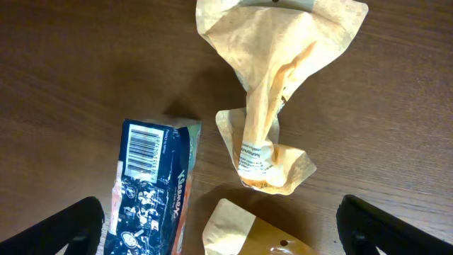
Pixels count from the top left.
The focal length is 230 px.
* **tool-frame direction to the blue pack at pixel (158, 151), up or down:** down
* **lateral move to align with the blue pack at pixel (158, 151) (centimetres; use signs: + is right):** -5.6
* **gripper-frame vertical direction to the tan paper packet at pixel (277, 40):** up
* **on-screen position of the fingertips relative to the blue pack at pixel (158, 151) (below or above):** below
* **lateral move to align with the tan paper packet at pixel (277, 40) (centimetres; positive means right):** +4.2
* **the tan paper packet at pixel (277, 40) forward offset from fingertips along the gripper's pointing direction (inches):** 5.1
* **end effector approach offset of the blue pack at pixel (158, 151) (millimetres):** 90
